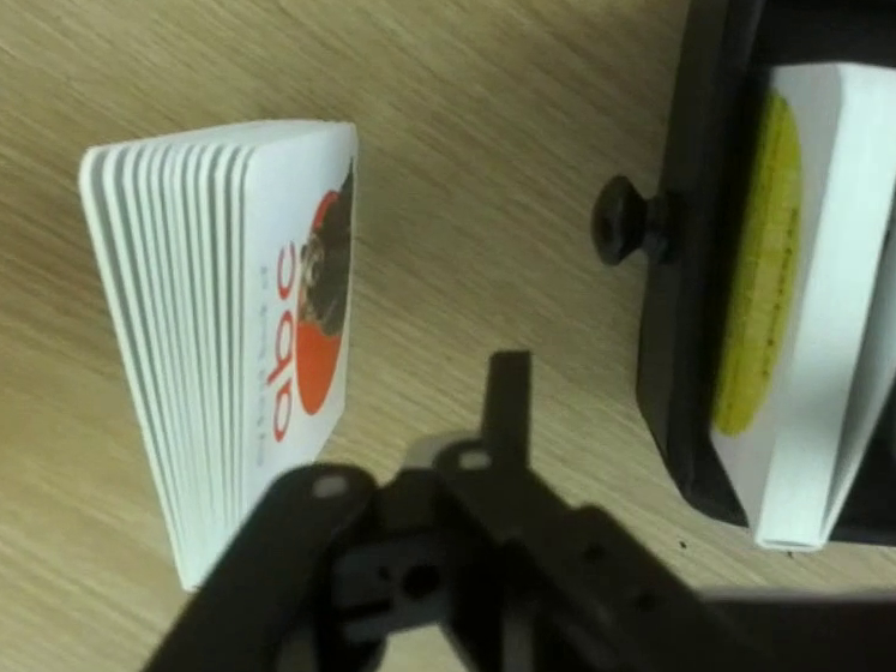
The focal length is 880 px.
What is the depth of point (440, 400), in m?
0.278
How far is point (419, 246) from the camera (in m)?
0.266
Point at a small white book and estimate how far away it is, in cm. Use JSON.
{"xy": [852, 217], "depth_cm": 16.1}
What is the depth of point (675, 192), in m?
0.225
